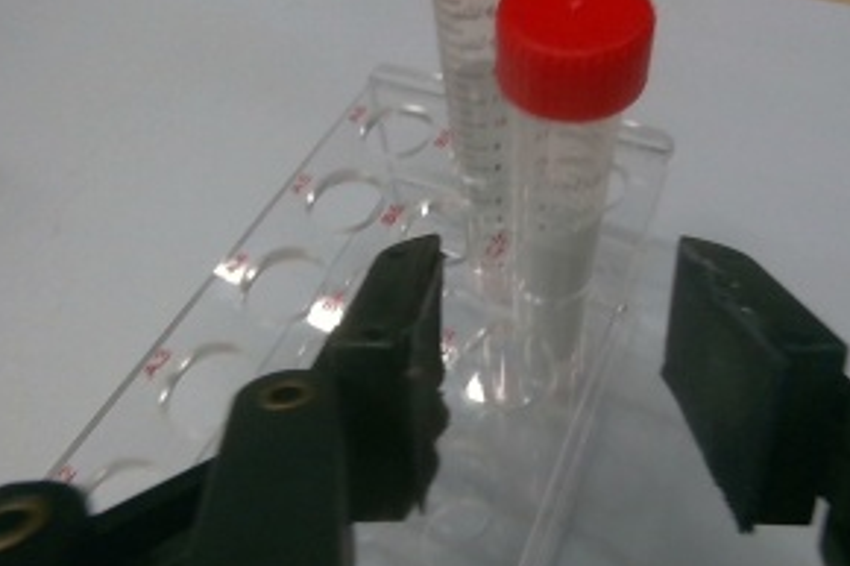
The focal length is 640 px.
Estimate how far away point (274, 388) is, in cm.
7.0
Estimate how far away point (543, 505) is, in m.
0.16
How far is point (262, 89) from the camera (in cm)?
27.4
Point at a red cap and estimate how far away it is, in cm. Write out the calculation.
Pixel: (575, 19)
Edges: (497, 32), (648, 54)
Apparent size = sqrt((648 - 497)^2 + (54 - 32)^2) = 153 px
Physical size ≈ 1.9 cm
Depth = focal length * physical size / apparent size = 640 * 1.9 / 153 = 7.9 cm
